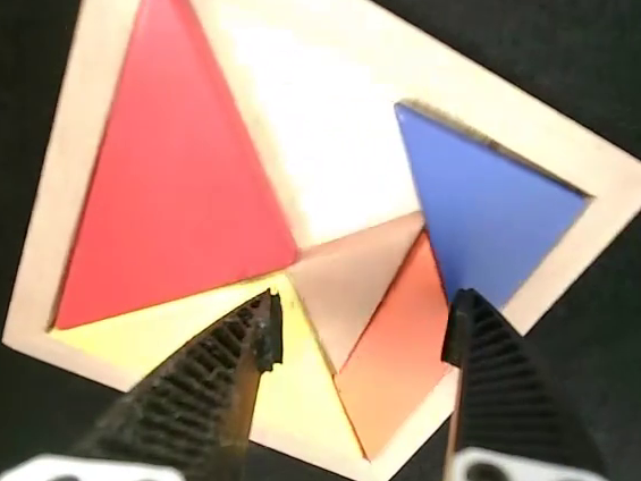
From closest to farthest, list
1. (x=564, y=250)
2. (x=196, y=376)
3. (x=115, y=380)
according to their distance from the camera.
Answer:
(x=196, y=376)
(x=564, y=250)
(x=115, y=380)

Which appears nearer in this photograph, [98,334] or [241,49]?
[241,49]

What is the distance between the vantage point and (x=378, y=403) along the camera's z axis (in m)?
0.148

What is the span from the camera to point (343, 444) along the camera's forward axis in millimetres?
157

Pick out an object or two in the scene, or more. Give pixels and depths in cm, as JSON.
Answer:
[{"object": "tray", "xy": [66, 192], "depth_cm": 12.0}, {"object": "yellow triangle", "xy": [288, 401], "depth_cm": 14.9}, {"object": "red triangle", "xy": [175, 192], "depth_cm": 12.0}, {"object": "dark blue triangle", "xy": [480, 208], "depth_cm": 11.9}]

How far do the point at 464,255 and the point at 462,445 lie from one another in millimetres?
51

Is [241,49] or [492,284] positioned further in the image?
[492,284]

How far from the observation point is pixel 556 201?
0.384 feet

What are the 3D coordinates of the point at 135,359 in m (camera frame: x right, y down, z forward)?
(-0.052, 0.033, 0.144)

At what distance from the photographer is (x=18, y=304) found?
13.6 centimetres

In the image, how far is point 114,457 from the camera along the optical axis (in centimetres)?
8.0

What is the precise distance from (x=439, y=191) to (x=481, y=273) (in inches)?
0.98

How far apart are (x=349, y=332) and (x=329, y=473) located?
0.062 m

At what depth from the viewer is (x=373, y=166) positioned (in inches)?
4.68

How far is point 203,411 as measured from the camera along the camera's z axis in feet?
0.298

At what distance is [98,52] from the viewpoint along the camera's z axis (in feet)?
0.344

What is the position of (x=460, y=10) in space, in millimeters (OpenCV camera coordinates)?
(28, -47, 106)

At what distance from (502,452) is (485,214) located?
0.055 meters
